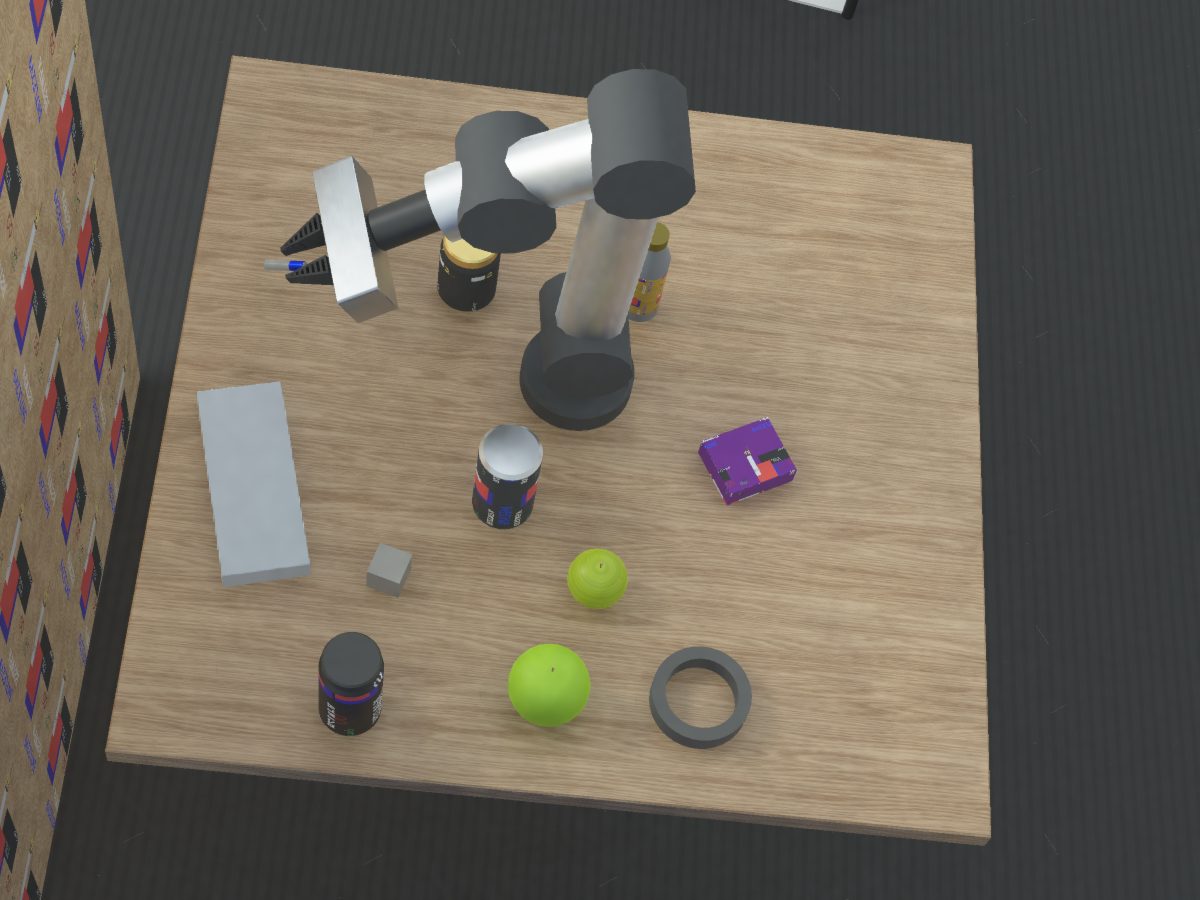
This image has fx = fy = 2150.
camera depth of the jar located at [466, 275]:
2.35 m.
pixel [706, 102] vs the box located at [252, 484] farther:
Pixel [706, 102].
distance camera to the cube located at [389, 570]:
2.22 m.
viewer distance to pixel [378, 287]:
2.08 m.
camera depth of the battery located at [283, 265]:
2.15 m.
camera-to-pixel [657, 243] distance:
2.32 m.
